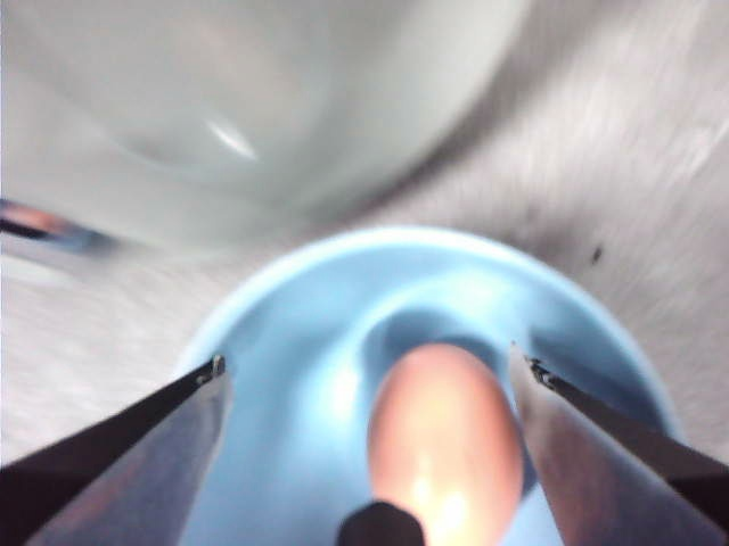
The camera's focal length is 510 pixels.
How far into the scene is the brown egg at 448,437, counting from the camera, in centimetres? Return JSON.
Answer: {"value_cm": 13}
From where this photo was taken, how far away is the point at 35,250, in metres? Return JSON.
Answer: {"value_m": 0.19}
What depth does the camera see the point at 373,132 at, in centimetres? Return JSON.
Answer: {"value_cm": 15}
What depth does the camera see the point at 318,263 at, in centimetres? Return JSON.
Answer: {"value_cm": 12}
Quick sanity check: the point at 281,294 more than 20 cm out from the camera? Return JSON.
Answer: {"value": false}
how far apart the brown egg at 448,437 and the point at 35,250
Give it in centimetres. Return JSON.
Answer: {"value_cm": 17}
